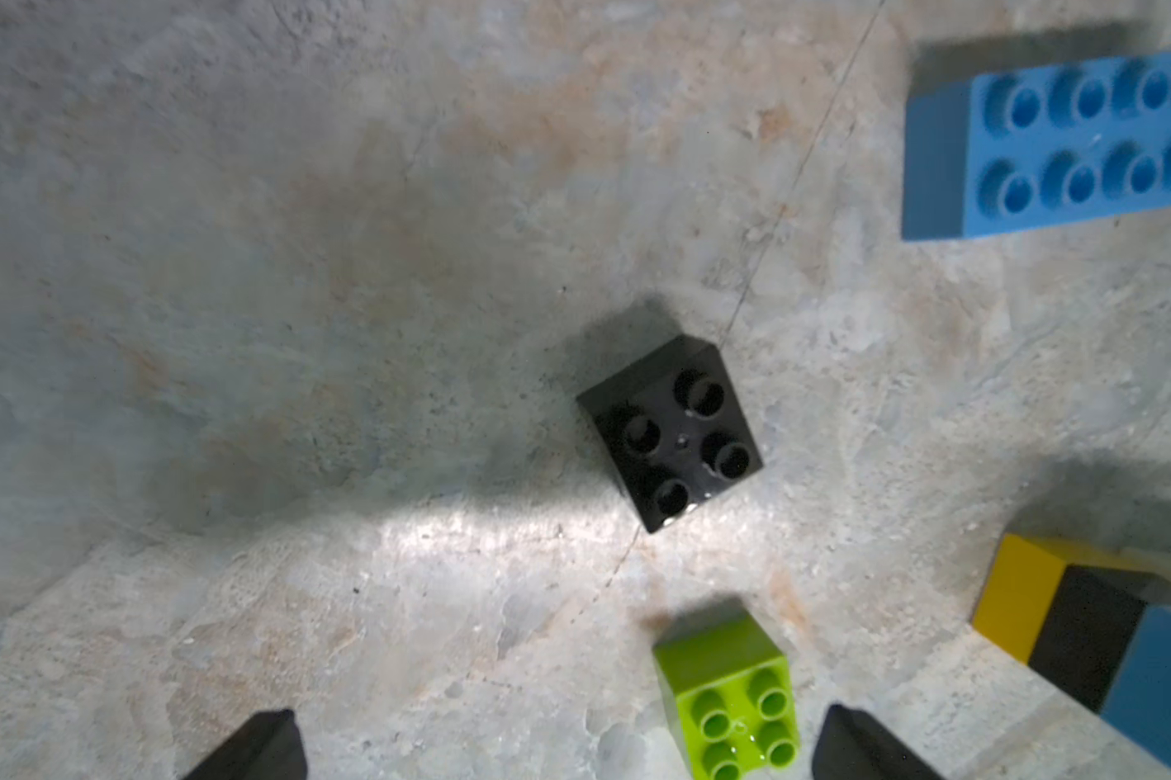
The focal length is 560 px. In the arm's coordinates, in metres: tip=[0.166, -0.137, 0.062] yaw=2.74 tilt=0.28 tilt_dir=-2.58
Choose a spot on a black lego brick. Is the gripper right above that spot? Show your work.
Black lego brick: pixel (667, 409)
Where the gripper would land: (523, 569)
Gap right in the picture ≈ 0.031 m
Gap up in the picture ≈ 0.045 m
Picture right, in the arm's axes = (cos(yaw), sin(yaw)) = (cos(2.74), sin(2.74)) = (-0.920, 0.391)
Picture up, in the arm's axes = (-sin(yaw), cos(yaw)) = (-0.391, -0.920)
Move = gap right × picture right + gap up × picture up = 0.031 × (-0.920, 0.391) + 0.045 × (-0.391, -0.920) = (-0.046, -0.029) m
Target = tip + move = (0.166, -0.137) + (-0.046, -0.029) = (0.120, -0.166) m
Length of the move = √((-0.046)² + (-0.029)²) = 0.054 m
Lined up (within 0.02 m)? 0.054 ≥ 0.02, so no
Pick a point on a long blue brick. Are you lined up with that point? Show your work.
Long blue brick: pixel (1053, 145)
Where the gripper would land: (523, 569)
Gap right in the picture ≈ 0.118 m
Gap up in the picture ≈ 0.099 m
Picture right, in the arm's axes = (cos(yaw), sin(yaw)) = (cos(2.74), sin(2.74)) = (-0.920, 0.391)
Picture up, in the arm's axes = (-sin(yaw), cos(yaw)) = (-0.391, -0.920)
Move = gap right × picture right + gap up × picture up = 0.118 × (-0.920, 0.391) + 0.099 × (-0.391, -0.920) = (-0.147, -0.045) m
Target = tip + move = (0.166, -0.137) + (-0.147, -0.045) = (0.019, -0.182) m
Length of the move = √((-0.147)² + (-0.045)²) = 0.154 m
Lined up (within 0.02 m)? 0.154 ≥ 0.02, so no
